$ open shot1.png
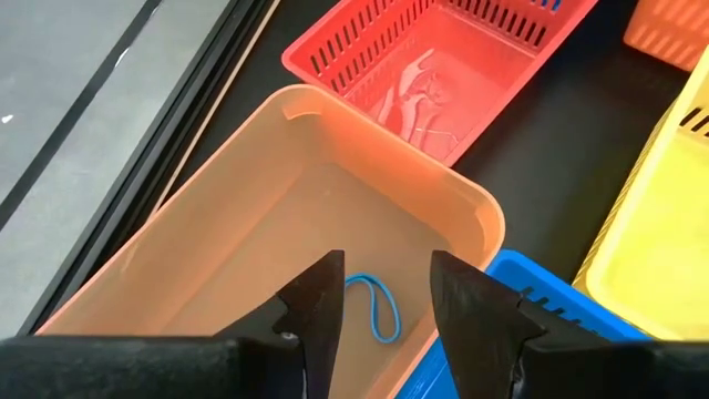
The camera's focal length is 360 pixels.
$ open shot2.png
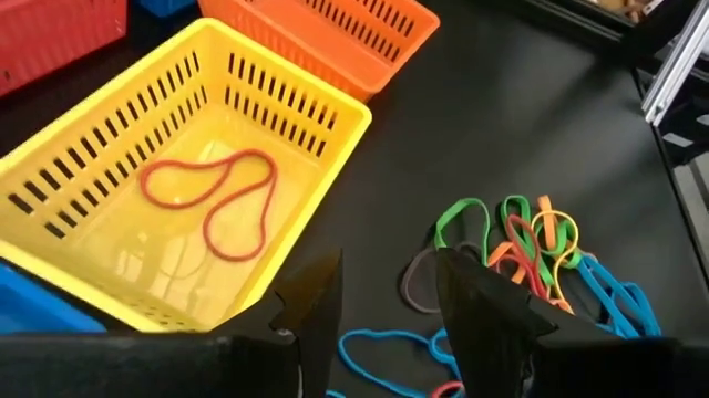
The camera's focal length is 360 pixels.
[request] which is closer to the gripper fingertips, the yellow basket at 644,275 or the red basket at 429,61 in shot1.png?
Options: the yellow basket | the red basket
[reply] the yellow basket
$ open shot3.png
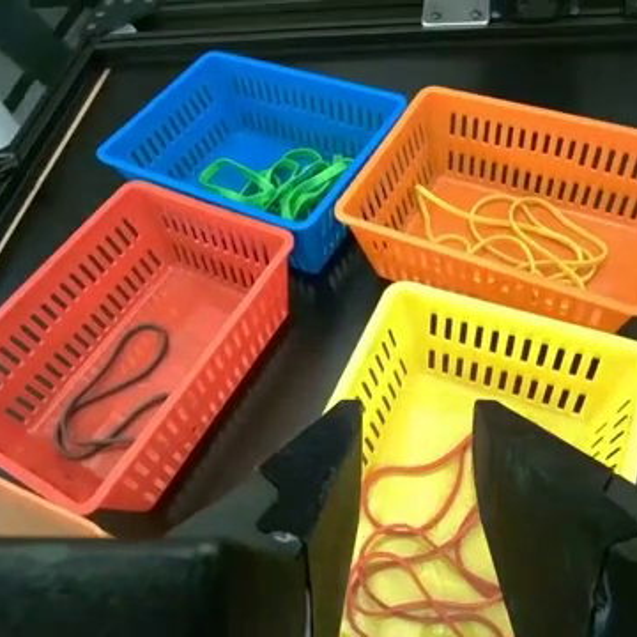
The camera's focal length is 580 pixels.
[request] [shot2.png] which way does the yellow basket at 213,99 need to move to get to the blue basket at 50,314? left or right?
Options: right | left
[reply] left
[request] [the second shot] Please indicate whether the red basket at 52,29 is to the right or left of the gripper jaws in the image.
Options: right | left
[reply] left
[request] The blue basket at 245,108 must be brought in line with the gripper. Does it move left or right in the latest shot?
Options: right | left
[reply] right
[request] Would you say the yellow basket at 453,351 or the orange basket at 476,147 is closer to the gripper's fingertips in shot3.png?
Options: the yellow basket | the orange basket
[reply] the yellow basket
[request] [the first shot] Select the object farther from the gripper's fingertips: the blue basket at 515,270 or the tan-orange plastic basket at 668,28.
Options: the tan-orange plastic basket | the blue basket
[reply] the tan-orange plastic basket
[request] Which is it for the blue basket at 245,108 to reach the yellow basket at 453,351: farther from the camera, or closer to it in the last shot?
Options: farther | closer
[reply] closer
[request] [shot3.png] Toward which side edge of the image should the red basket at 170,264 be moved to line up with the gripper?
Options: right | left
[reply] right
